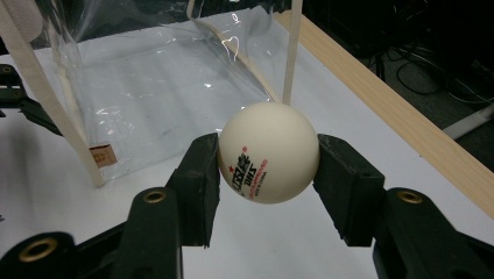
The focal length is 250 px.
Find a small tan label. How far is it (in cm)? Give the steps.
Pixel: (104, 155)
Endpoints: (94, 158), (113, 151)
Apparent size = √((113 - 94)² + (158 - 151)²) = 20 px
True size ≈ 1.8 cm
Depth = focal length · true size / apparent size = 250 · 1.8 / 20 = 22.5 cm
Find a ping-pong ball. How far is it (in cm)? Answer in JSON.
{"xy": [268, 154], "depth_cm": 7.2}
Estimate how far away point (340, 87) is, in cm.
39.9
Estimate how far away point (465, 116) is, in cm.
133.2
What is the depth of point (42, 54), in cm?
17.5
